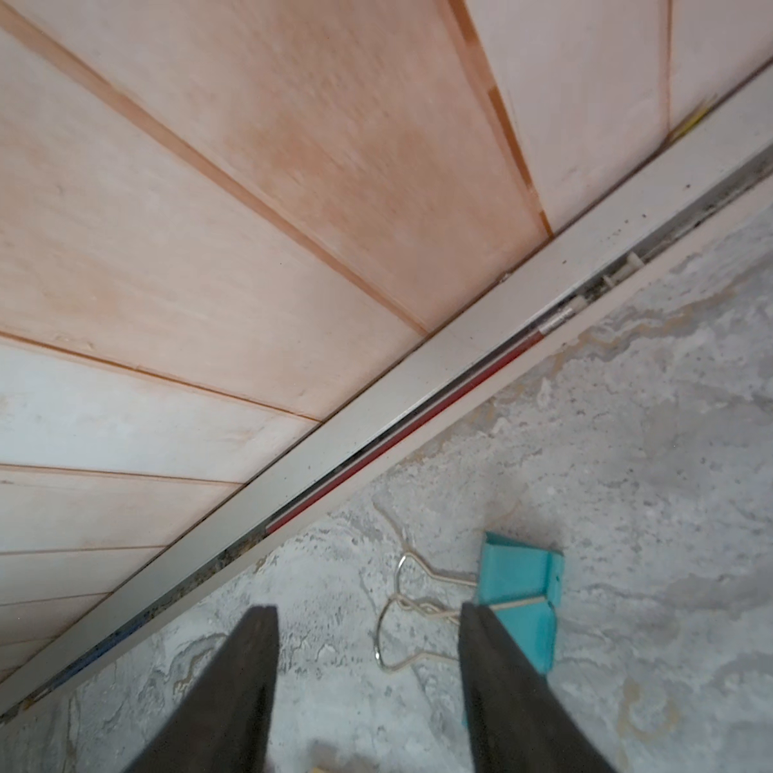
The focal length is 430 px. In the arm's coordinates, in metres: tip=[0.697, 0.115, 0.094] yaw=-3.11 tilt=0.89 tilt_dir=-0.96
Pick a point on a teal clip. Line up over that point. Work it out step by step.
Teal clip: at (517, 588)
Where the gripper would land: (479, 583)
Gap right in the picture ≈ 0.013 m
Gap up in the picture ≈ 0.000 m
Picture right, in the arm's axes = (cos(yaw), sin(yaw)) = (cos(-3.11), sin(-3.11)) = (-1.000, -0.032)
Picture up, in the arm's axes = (-sin(yaw), cos(yaw)) = (0.032, -1.000)
Move = gap right * picture right + gap up * picture up = 0.013 * (-1.000, -0.032) + 0.000 * (0.032, -1.000) = (-0.013, 0.000) m
New position = tip + move = (0.697, 0.115) + (-0.013, 0.000) = (0.684, 0.115) m
Distance to move = sqrt((-0.013)^2 + 0.000^2) = 0.013 m
Lined up already (within 0.02 m)? 0.013 < 0.02, so yes
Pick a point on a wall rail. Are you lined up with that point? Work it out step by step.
Wall rail: at (381, 408)
Where the gripper would land: (479, 583)
Gap right in the picture ≈ -0.050 m
Gap up in the picture ≈ 0.064 m
Picture right, in the arm's axes = (cos(yaw), sin(yaw)) = (cos(-3.11), sin(-3.11)) = (-1.000, -0.032)
Picture up, in the arm's axes = (-sin(yaw), cos(yaw)) = (0.032, -1.000)
Move = gap right * picture right + gap up * picture up = -0.050 * (-1.000, -0.032) + 0.064 * (0.032, -1.000) = (0.052, -0.062) m
New position = tip + move = (0.697, 0.115) + (0.052, -0.062) = (0.749, 0.053) m
Distance to move = sqrt(0.052^2 + (-0.062)^2) = 0.081 m
Lined up (within 0.02 m)? 0.081 >= 0.02, so no
